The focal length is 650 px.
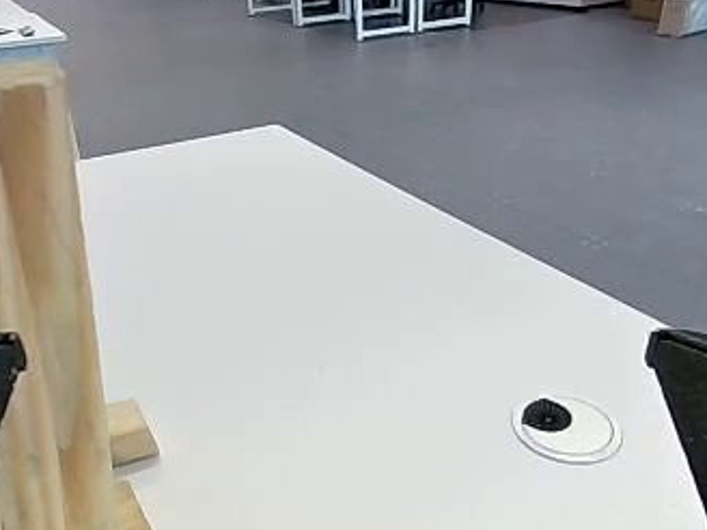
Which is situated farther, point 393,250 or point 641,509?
point 393,250

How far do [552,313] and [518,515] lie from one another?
7.96 inches

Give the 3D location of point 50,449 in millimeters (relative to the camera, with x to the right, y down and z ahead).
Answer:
(-71, 43, 148)

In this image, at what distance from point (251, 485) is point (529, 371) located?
19.7 cm

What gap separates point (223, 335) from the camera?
0.48 m

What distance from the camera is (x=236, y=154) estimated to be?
876 millimetres

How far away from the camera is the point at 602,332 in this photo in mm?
465

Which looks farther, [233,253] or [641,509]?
[233,253]

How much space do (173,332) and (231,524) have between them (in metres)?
0.20

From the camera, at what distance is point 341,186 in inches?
29.45

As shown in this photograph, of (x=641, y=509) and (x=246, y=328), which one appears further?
(x=246, y=328)

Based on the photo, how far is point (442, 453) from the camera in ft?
1.19

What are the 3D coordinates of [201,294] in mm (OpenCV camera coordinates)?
(-127, 25, 539)

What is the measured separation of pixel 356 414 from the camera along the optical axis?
1.291 ft

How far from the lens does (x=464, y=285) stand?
0.53 metres

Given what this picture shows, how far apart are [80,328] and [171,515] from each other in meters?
0.22

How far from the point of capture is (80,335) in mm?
145

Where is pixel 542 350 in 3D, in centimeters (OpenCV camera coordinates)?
(12.8, 5.9, 44.9)

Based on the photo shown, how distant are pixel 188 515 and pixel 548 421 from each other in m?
0.21

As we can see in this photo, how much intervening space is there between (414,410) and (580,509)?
0.11 meters

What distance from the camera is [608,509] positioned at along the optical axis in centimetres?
32.5
